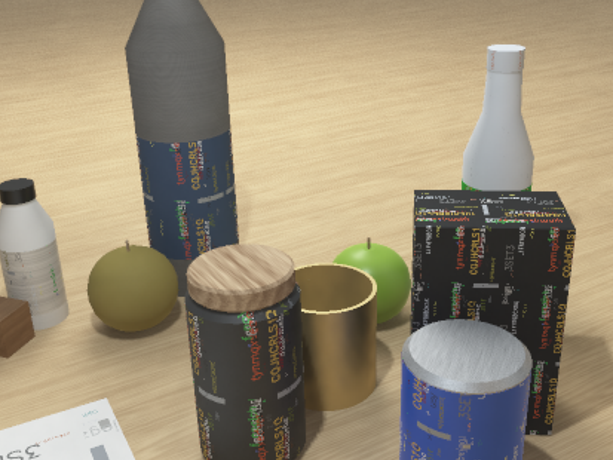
What's the z-distance of the mug @ (x=337, y=334) from the camera?
Answer: approx. 0.546 m
how far point (x=293, y=445) from point (x=334, y=287)
Answer: approx. 0.145 m
What's the distance to point (x=484, y=232) from the camera position?
Answer: approx. 0.481 m
Report the point-to-point distance between point (x=425, y=51) and the cube @ (x=0, y=327).
Answer: approx. 1.335 m
Camera distance of the cube @ (x=0, y=327)?
Answer: approx. 0.637 m
Which is closer to the camera if you compare point (x=515, y=178) and point (x=293, y=445)?
Answer: point (x=293, y=445)
